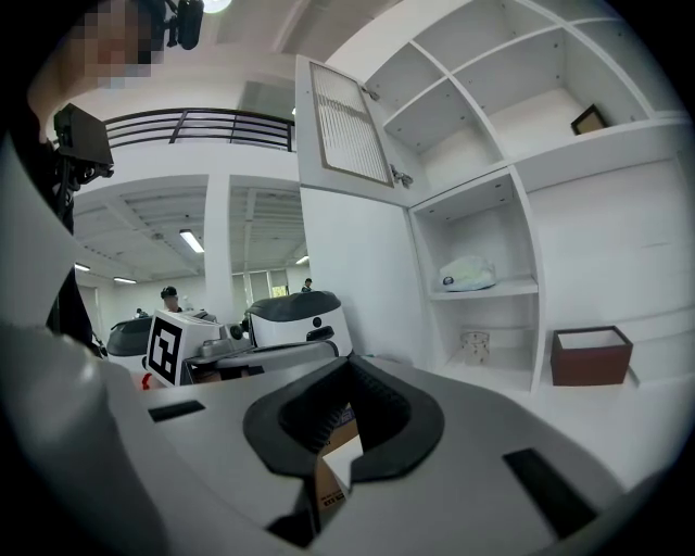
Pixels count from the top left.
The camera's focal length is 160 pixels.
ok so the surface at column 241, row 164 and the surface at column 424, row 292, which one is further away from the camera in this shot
The surface at column 241, row 164
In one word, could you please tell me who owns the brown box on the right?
Unknown
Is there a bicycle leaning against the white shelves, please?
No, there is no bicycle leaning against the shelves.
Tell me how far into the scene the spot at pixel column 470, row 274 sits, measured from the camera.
0.336m
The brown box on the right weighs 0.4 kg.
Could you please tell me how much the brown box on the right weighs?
It weighs 0.4 kg.
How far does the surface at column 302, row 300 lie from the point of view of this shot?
0.834m
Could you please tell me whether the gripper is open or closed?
The gripper appears to be open, with a gap between its black jaws.
